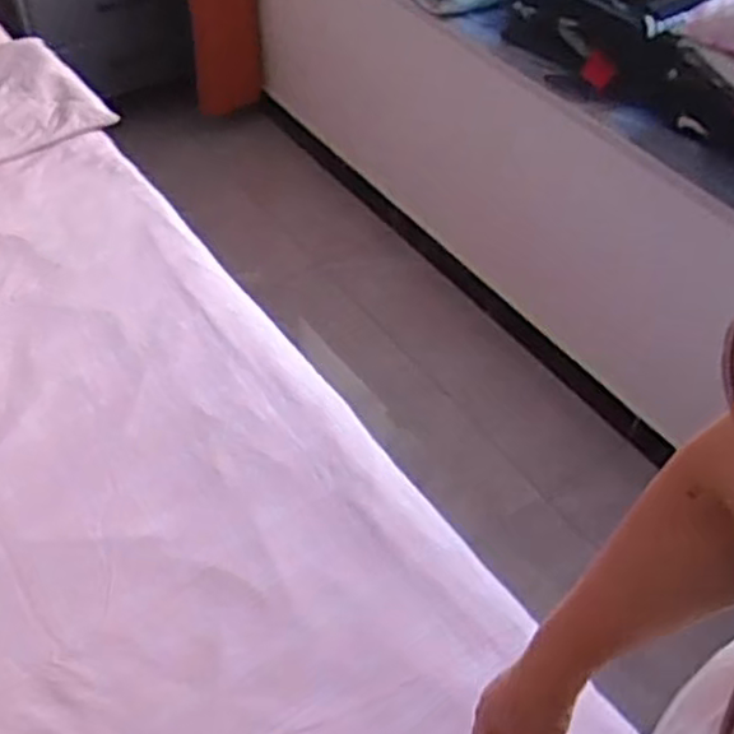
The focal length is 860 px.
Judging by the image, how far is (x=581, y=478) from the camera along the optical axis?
170.5 cm

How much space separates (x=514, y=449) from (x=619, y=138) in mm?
672

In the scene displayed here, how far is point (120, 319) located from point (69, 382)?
0.132 m

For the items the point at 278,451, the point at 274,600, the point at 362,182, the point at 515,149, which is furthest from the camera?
the point at 362,182

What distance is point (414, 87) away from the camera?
1749mm

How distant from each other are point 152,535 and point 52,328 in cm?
42.1

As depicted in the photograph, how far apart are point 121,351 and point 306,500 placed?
383 mm

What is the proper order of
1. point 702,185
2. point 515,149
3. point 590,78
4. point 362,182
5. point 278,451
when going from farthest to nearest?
point 362,182, point 515,149, point 590,78, point 702,185, point 278,451

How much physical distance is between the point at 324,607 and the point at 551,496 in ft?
2.773

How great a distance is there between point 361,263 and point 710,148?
87.1 centimetres

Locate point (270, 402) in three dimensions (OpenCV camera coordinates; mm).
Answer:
(-130, 47, 1153)

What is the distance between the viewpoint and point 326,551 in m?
1.007

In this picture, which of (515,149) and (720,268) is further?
(515,149)

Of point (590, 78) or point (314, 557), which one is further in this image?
point (590, 78)

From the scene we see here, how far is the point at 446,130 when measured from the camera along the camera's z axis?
1731mm

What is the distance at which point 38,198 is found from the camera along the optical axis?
1473 mm

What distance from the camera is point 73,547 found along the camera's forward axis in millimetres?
1001

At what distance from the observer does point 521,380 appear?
1813 millimetres

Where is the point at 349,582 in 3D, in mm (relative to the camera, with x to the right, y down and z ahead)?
(-20, 246, 984)

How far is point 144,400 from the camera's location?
1.173 meters

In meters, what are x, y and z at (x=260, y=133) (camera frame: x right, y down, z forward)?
(-0.299, -0.657, 2.392)

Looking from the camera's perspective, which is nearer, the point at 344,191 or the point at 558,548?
the point at 558,548

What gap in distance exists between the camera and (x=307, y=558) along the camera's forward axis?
100.2 cm
